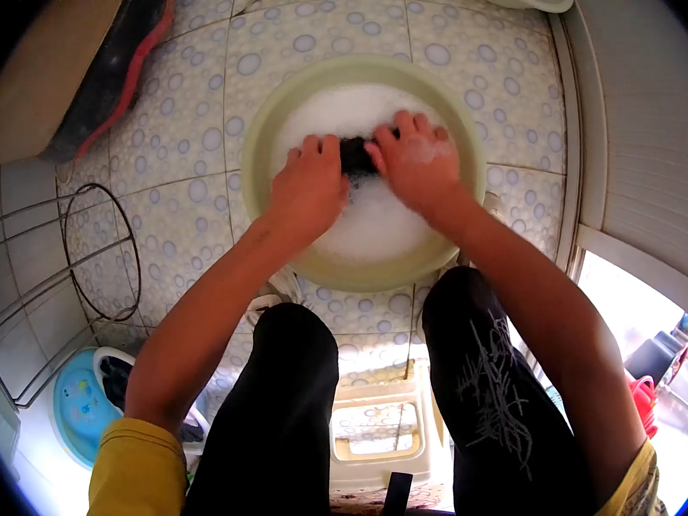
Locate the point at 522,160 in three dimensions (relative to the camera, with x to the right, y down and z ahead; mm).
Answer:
(304, -171, 358)

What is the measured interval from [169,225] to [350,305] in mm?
367

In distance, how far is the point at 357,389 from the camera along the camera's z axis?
444mm

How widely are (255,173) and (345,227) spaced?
0.459ft

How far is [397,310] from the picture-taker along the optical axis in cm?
45.2

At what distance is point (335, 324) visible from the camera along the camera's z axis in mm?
464

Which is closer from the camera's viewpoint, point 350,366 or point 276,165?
point 276,165

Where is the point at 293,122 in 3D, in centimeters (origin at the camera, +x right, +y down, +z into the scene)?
(-6.5, -17.1, 29.9)

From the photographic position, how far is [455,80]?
0.321 metres

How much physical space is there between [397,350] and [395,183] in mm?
321

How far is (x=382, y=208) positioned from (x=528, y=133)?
30.7cm

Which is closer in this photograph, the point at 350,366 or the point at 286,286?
the point at 286,286

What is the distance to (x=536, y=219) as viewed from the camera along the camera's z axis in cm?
39.3

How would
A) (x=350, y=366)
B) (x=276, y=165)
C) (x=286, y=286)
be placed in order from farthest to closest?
(x=350, y=366) > (x=286, y=286) > (x=276, y=165)

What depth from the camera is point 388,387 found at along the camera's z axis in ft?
1.434

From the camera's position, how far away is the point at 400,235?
34.1cm

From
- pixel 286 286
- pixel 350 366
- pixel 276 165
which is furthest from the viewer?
pixel 350 366

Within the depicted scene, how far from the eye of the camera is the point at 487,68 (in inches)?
12.13

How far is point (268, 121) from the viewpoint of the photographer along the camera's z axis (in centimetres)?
27.7

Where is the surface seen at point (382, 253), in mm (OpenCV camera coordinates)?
(50, -6, 345)

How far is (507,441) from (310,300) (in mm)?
367

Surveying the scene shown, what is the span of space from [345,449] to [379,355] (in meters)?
0.321
